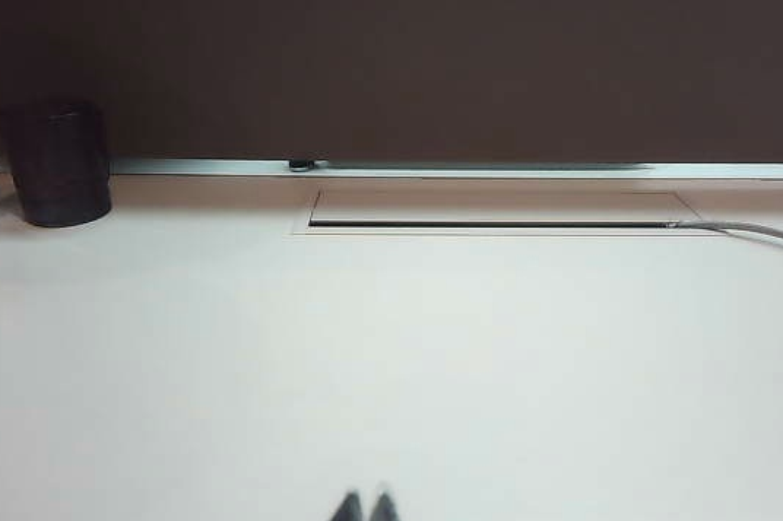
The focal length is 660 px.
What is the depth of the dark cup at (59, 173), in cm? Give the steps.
Physical size ≈ 11.1 cm
Endpoints: (46, 101), (69, 225)
Size in the image = sqrt((69 - 46)^2 + (225 - 101)^2) = 126 px
Depth = focal length * physical size / size in the image = 660 * 11.1 / 126 = 58.1 cm
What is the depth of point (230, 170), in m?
0.73
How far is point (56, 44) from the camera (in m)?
0.66
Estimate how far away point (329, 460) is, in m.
0.34
